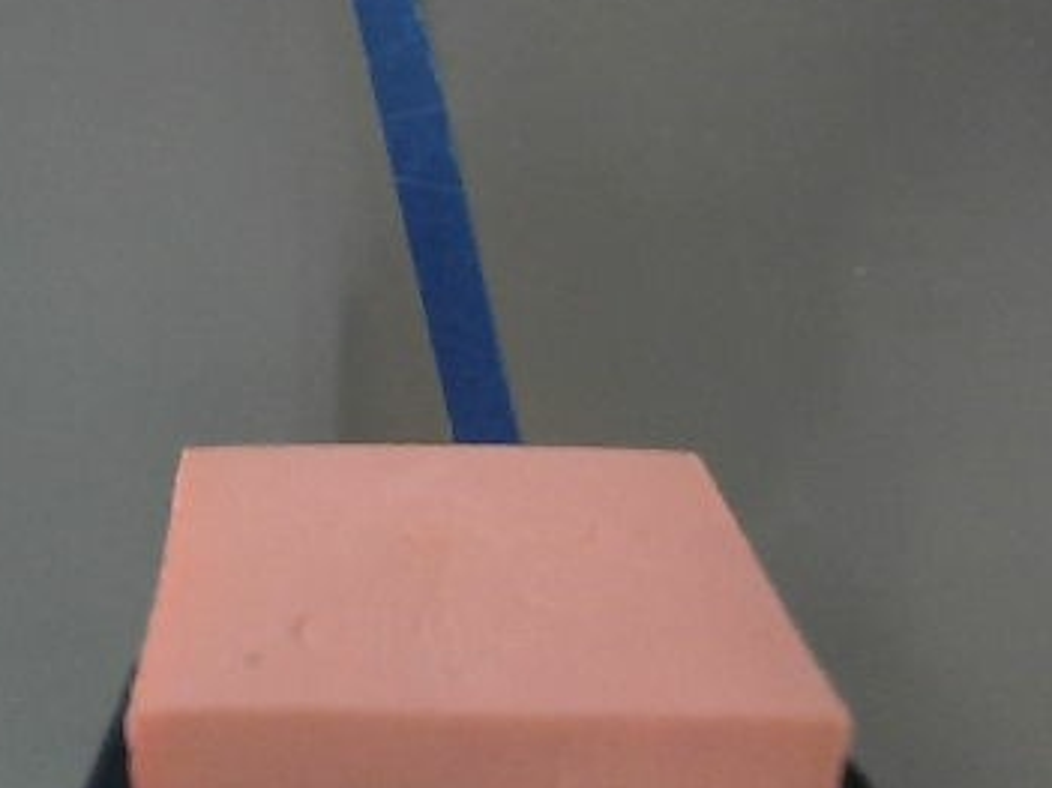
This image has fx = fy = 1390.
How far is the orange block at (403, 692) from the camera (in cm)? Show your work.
Actual size ≈ 5.8 cm
Edges: (136, 692), (831, 692)
Size in pixels = 831 − 136 = 695 px
Distance = focal length × actual size ÷ size in pixels = 1390 × 5.8 ÷ 695 = 11.6 cm
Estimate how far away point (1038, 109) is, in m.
0.20
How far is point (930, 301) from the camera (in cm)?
20.1
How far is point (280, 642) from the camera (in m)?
0.12
